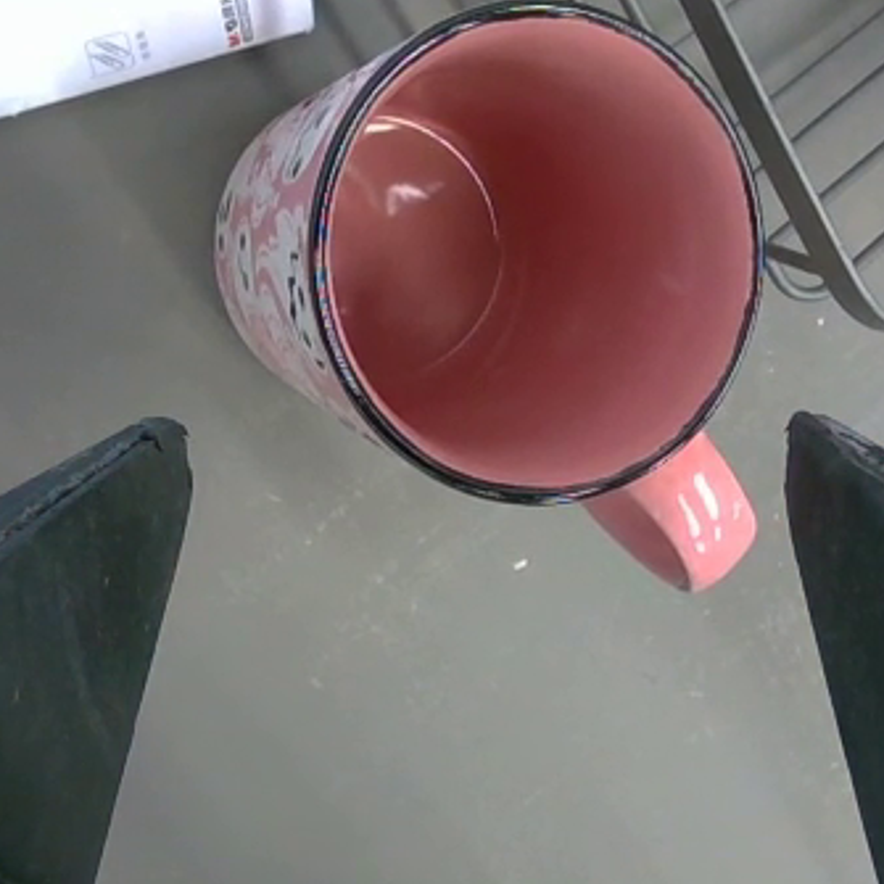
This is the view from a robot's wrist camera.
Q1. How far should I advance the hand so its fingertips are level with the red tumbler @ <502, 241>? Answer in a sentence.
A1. Ignoring sideways offset, the red tumbler @ <502, 241> is ahead of the fingertips along the tool axis by 11.9 centimetres.

